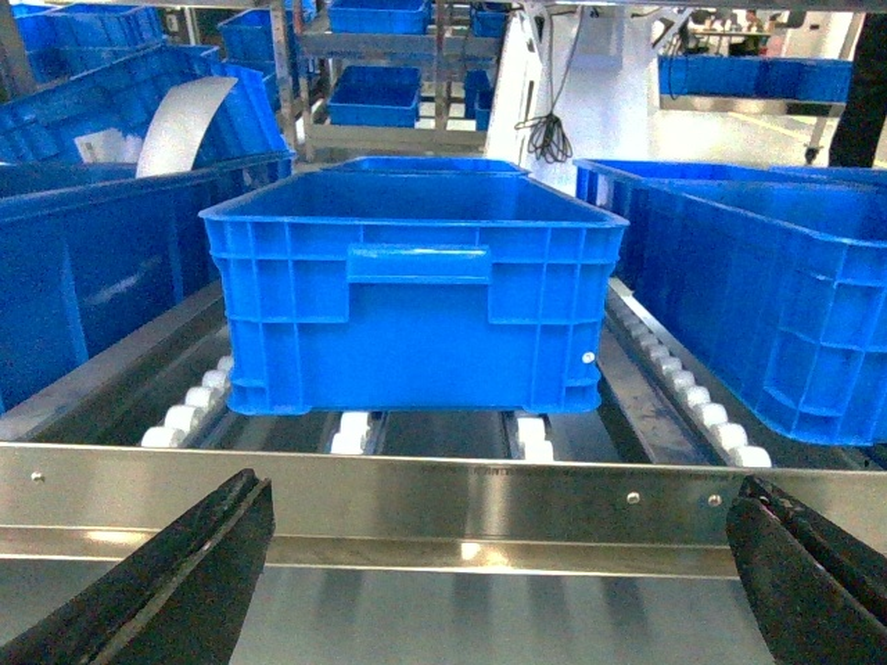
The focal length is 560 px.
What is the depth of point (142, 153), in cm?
74.3
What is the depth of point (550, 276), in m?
0.424
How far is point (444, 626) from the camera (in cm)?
67.0
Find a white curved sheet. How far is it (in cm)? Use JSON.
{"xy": [182, 117], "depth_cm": 72.4}
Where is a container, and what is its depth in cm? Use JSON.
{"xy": [417, 277], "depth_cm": 40.2}
